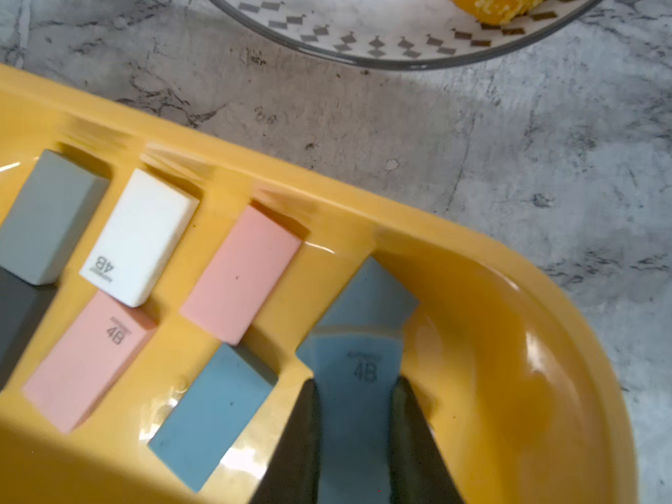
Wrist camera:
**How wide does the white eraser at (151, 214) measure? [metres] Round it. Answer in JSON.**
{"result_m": 0.03}

